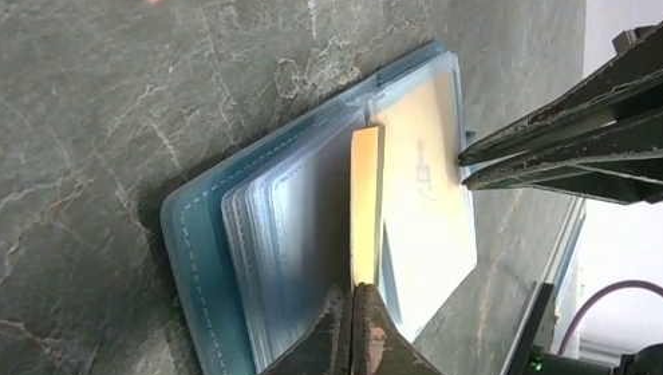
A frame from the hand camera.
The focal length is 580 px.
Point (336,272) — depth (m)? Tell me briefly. The estimated depth of point (336,272) from the camera is 0.160 m.
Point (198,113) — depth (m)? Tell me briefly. The estimated depth of point (198,113) from the camera is 0.130 m.
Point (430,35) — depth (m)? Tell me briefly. The estimated depth of point (430,35) from the camera is 0.232 m.
